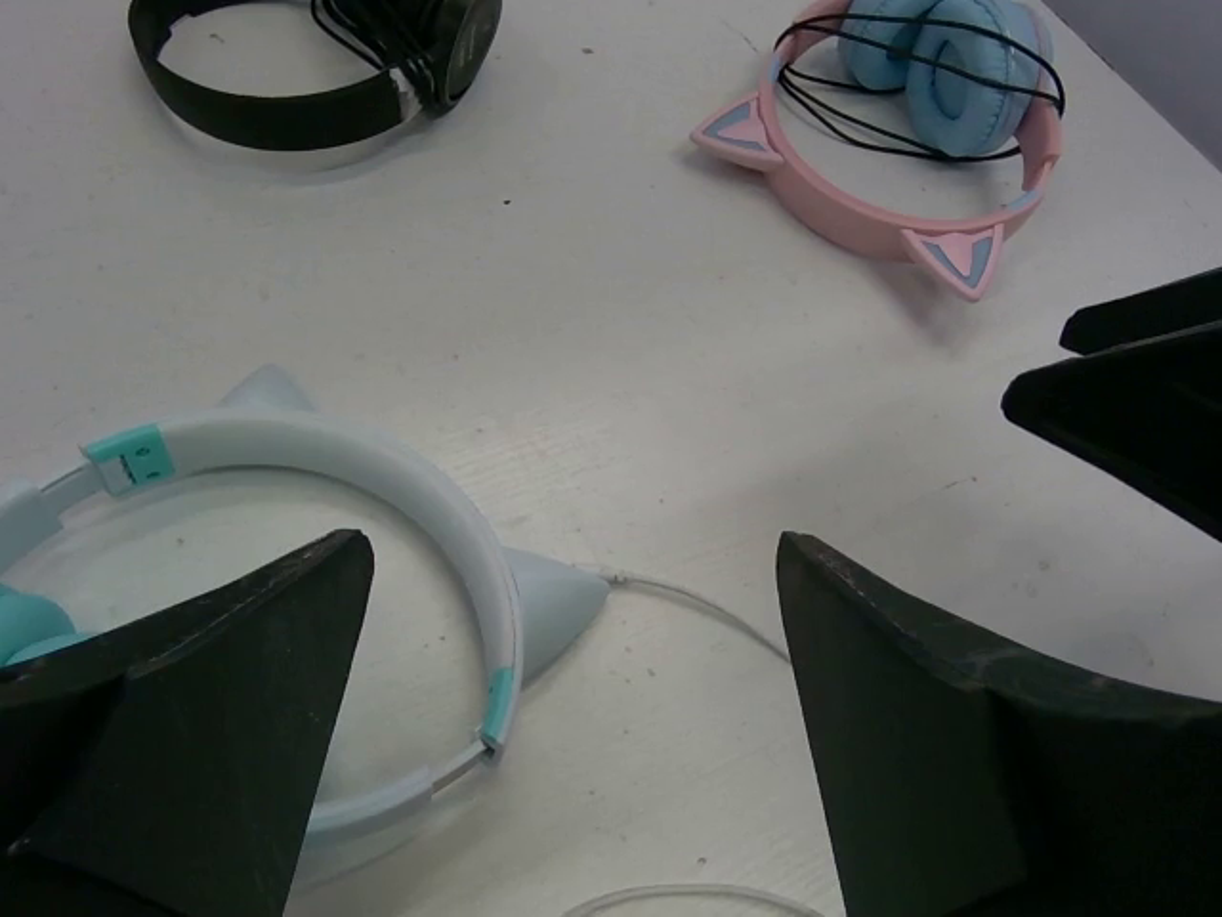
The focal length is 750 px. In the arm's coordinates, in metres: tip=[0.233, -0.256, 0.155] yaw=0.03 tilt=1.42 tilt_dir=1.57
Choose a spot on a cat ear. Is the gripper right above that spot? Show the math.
Cat ear: at (732, 134)
Where the gripper would land: (516, 679)
Gap right in the picture ≈ 0.099 m
Gap up in the picture ≈ 0.297 m
Picture right, in the arm's axes = (cos(yaw), sin(yaw)) = (cos(0.03), sin(0.03)) = (1.000, 0.030)
Picture up, in the arm's axes = (-sin(yaw), cos(yaw)) = (-0.030, 1.000)
Move = gap right × picture right + gap up × picture up = 0.099 × (1.000, 0.030) + 0.297 × (-0.030, 1.000) = (0.090, 0.300) m
Target = tip + move = (0.233, -0.256) + (0.090, 0.300) = (0.323, 0.044) m
Distance to move = √(0.090² + 0.300²) = 0.313 m
Lined up (within 0.02 m)? 0.313 ≥ 0.02, so no
